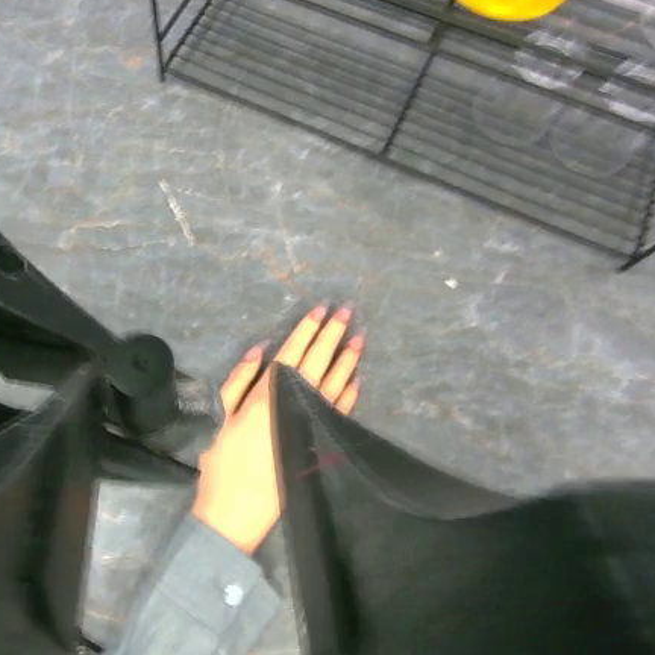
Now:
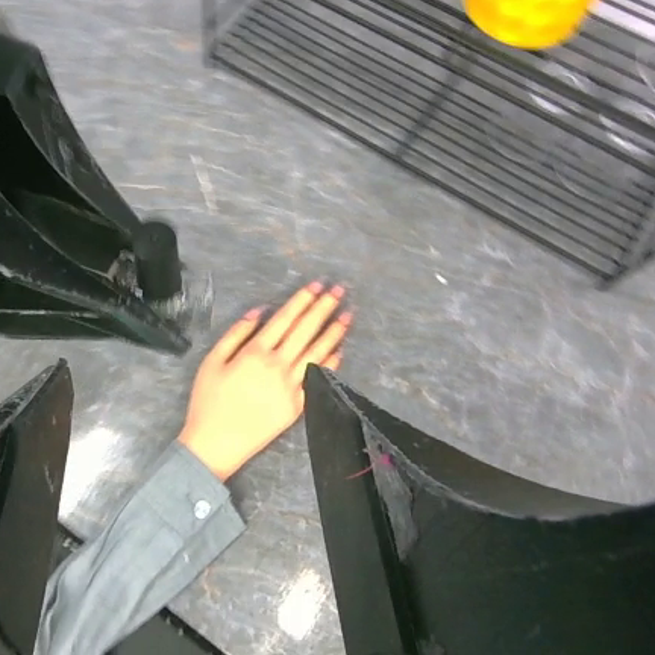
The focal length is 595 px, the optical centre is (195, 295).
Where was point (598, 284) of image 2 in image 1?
[618, 266]
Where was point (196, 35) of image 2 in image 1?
[142, 49]
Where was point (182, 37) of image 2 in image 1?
[127, 52]
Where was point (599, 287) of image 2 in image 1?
[620, 269]
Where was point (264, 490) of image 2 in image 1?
hidden
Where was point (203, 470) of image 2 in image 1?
[227, 546]
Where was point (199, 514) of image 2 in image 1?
[230, 601]
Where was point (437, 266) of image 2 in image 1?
[444, 269]
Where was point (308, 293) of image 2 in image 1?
[312, 321]
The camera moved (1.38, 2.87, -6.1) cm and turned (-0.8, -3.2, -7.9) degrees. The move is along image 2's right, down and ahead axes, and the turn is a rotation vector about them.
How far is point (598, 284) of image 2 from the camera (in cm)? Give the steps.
Same point in image 1: (618, 266)
Lens distortion: small
With the camera's turn undone = (618, 266) rotated by (0.8, 3.2, 7.9) degrees = (671, 320)
Shift in x = 671 - 598 = 73 px
Pixels from centre = 671 - 195 = 476 px
Depth = (focal length · move right - pixels from centre · move ahead) / shift = (595 · 1.38 - 476 · (-6.1)) / 73 = (821.1 - (-2903.6)) / 73 = 3724.7 / 73 = 51.0 cm
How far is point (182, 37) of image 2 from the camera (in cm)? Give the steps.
Same point in image 1: (127, 52)
Lens distortion: small
With the camera's turn undone = (127, 52) rotated by (0.8, 3.2, 7.9) degrees = (195, 38)
Shift in x = 195 - 182 = 13 px
Pixels from centre = 195 - 195 = 0 px
Depth = (focal length · move right - pixels from centre · move ahead) / shift = (595 · 1.38 - 0 · (-6.1)) / 13 = (821.1 - 0) / 13 = 821.1 / 13 = 63.2 cm
